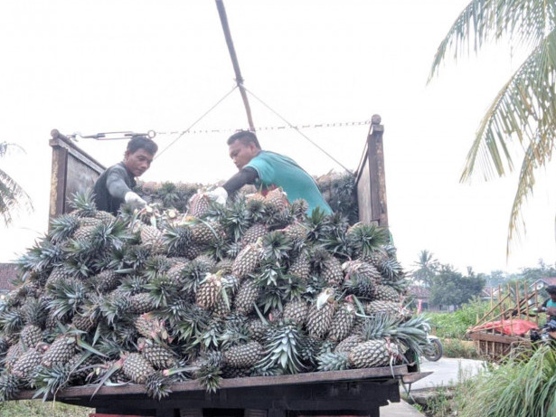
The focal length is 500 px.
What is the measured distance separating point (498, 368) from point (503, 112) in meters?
2.70

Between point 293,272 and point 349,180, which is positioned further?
point 349,180

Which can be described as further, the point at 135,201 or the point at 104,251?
the point at 135,201

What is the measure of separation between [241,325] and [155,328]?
391mm

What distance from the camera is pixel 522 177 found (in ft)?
19.6

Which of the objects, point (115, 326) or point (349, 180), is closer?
point (115, 326)

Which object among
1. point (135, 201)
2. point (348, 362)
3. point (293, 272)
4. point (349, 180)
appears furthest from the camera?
point (349, 180)

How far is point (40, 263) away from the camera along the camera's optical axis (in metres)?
2.81

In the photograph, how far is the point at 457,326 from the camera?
17166 mm

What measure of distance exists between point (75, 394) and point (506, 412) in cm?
361

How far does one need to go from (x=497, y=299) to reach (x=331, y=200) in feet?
35.6

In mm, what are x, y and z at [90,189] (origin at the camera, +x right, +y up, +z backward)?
(-1355, 137, -3625)

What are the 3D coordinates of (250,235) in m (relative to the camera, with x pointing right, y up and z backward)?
(-0.15, -0.15, -2.75)

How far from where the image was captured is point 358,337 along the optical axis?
7.14 feet

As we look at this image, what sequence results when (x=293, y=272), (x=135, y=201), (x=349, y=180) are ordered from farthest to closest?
(x=349, y=180) > (x=135, y=201) > (x=293, y=272)

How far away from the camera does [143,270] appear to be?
2.65m

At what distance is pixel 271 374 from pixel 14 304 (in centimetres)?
163

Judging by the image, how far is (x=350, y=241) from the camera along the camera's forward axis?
276 centimetres

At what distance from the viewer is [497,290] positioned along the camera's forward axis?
13.3 metres

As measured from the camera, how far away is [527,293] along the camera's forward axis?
11.2m

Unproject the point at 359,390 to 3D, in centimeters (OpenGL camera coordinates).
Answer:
(37, -82, -226)

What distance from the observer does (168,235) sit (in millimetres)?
2818

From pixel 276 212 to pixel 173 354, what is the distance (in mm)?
1029
